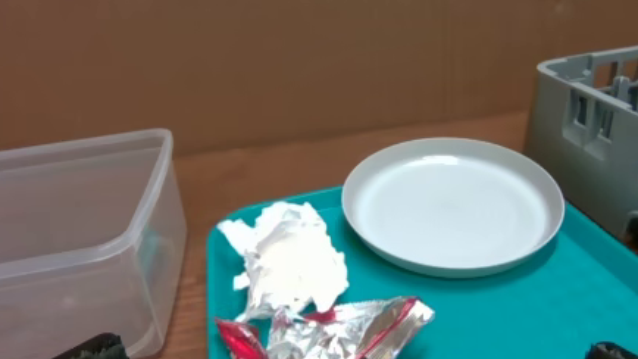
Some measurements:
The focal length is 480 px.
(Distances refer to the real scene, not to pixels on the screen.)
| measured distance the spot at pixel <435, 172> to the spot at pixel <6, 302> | 35.9 centimeters |
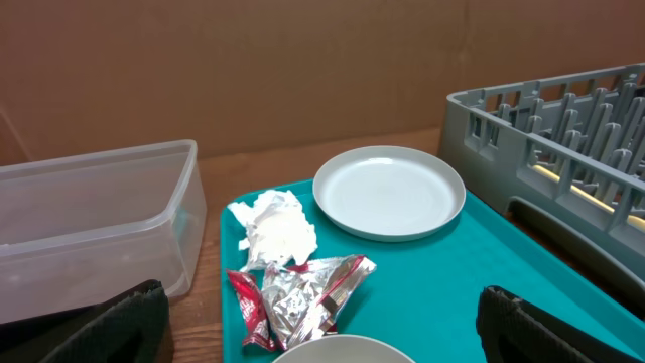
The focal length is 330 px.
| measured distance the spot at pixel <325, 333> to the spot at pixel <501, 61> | 58.7 centimeters |
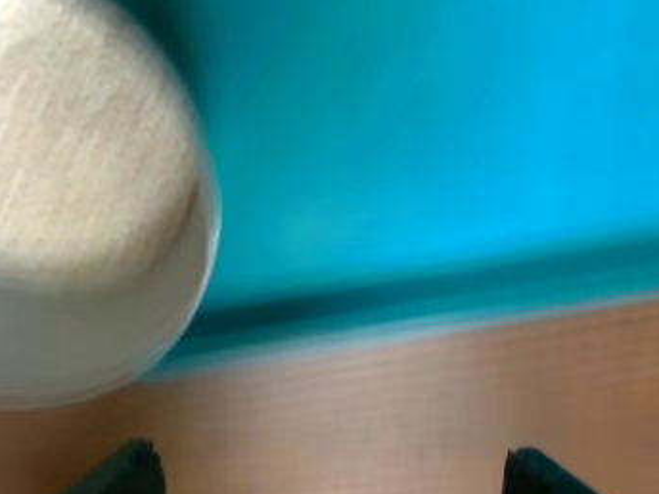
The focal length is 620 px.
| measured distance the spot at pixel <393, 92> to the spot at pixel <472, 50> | 2.5 centimeters |
